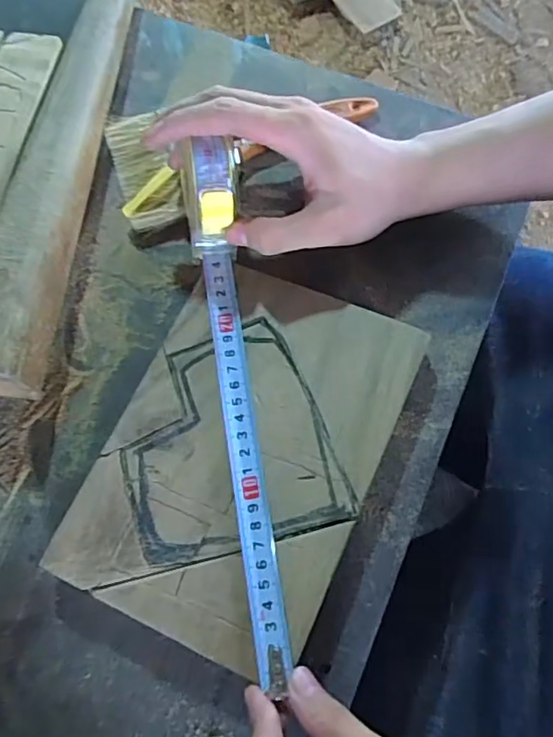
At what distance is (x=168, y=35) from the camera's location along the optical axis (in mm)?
441

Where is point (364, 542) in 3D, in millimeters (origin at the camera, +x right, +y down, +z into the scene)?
(50, 99, 322)

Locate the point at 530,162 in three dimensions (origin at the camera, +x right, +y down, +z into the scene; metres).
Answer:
(0.149, -0.121, 0.331)

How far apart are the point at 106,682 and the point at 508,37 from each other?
1.671 meters

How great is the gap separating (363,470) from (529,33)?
5.125 feet

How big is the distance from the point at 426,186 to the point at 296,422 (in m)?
0.162

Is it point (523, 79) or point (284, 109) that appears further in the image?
point (523, 79)

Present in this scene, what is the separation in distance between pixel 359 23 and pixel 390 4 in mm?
162

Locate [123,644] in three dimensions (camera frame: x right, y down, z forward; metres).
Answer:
(-0.083, 0.150, 0.307)

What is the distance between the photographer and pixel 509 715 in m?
0.315

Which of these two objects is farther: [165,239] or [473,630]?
[165,239]

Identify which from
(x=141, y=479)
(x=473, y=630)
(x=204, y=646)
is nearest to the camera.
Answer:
(x=204, y=646)

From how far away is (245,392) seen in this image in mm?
325

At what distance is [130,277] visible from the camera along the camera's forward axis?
1.242 ft

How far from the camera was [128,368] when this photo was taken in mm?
357

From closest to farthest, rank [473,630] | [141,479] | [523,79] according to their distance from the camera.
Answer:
[141,479] < [473,630] < [523,79]

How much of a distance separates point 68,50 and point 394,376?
32.8 centimetres

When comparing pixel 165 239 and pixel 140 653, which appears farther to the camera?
pixel 165 239

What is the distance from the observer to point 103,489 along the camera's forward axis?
0.310m

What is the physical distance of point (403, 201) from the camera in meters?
0.342

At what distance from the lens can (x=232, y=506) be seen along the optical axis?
30.7cm

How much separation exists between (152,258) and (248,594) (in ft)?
0.734

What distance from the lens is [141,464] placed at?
0.314 m
